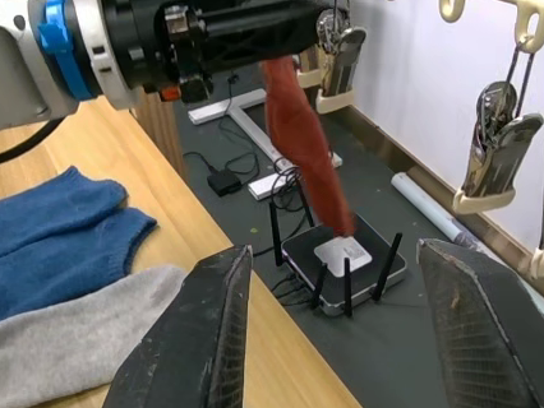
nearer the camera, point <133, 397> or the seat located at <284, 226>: not in the image
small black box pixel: <342, 264>
